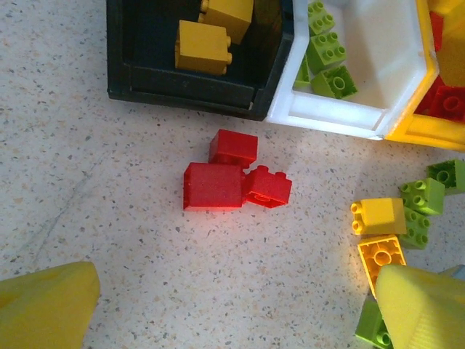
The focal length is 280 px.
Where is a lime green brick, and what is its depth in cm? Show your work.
Position in the image: (447, 172)
Edges: (445, 161), (448, 194)
Size in pixels = sqrt((448 - 445)^2 + (194 - 161)^2) = 33 px
Actual size ≈ 3.4 cm
Depth = focal length * actual size / size in pixels = 280 * 3.4 / 33 = 28.8 cm
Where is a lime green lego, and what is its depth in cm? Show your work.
Position in the image: (422, 195)
Edges: (422, 180), (422, 213)
Size in pixels = 213 - 180 = 33 px
Actual size ≈ 3.2 cm
Depth = focal length * actual size / size in pixels = 280 * 3.2 / 33 = 27.2 cm
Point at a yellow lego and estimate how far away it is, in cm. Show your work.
Position in the image: (376, 216)
Edges: (378, 198), (378, 234)
Size in pixels = 234 - 198 = 36 px
Actual size ≈ 3.2 cm
Depth = focal length * actual size / size in pixels = 280 * 3.2 / 36 = 24.9 cm
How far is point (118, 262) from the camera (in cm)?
20.0
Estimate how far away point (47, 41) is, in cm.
22.0
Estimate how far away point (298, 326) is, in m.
0.229
